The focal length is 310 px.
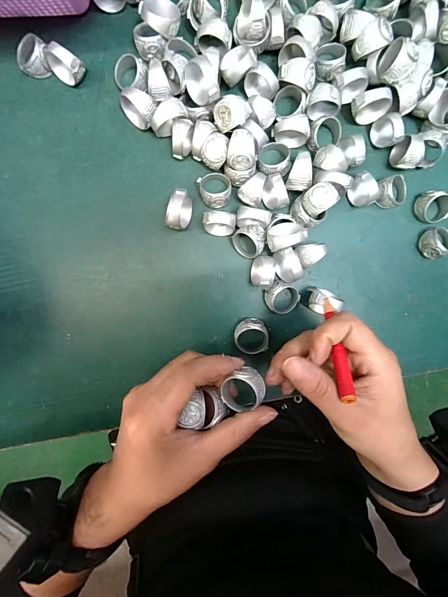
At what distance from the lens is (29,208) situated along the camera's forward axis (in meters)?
0.243

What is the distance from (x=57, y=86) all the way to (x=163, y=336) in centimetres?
20.8

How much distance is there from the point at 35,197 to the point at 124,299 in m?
0.104

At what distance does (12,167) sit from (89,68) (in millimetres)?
96

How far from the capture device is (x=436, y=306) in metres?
0.263

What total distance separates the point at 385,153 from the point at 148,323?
23.7cm

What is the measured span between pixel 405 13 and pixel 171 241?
254 millimetres

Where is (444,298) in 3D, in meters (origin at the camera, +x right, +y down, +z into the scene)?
(0.186, 0.000, 0.263)

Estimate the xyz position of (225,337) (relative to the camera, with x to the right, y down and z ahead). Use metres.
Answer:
(0.002, 0.032, 0.257)

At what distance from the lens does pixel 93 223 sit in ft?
0.810

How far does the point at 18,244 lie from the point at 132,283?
94mm

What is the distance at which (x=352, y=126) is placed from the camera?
251 millimetres

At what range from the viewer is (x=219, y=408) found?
192mm

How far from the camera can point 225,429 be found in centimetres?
18.0

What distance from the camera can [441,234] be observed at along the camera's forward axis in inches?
10.12

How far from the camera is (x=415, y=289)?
0.858 feet

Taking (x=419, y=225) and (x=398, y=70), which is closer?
(x=398, y=70)

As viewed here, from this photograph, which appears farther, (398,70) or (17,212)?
(17,212)

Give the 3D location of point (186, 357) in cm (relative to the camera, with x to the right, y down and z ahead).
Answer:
(-2.3, 3.5, 18.6)

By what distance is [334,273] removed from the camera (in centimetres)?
25.9
